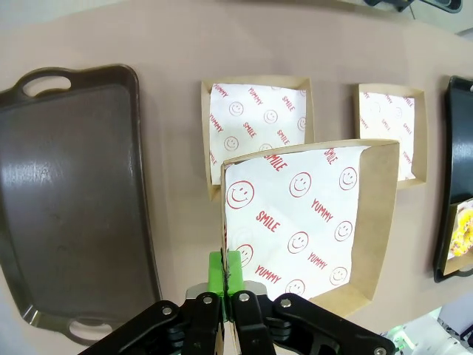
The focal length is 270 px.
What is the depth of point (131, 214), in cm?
33.2
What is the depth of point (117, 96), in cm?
30.5
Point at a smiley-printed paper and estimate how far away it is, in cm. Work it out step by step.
Pixel: (253, 118)
Edges: (209, 134), (304, 134)
Size in the image = 304 − 209 = 95 px
Actual size ≈ 12.0 cm
Distance = focal length × actual size / size in the image = 270 × 12.0 / 95 = 34.1 cm
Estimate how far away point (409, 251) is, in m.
0.400
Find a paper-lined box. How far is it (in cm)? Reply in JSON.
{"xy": [389, 111], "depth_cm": 34.4}
